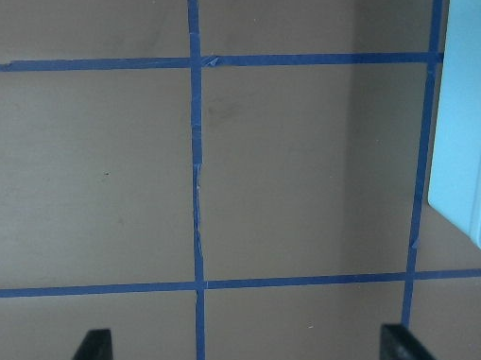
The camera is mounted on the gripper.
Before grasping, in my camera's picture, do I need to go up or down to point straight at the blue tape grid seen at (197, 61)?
Up, in its own frame.

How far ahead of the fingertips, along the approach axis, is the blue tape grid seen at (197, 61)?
0.286 m or so.

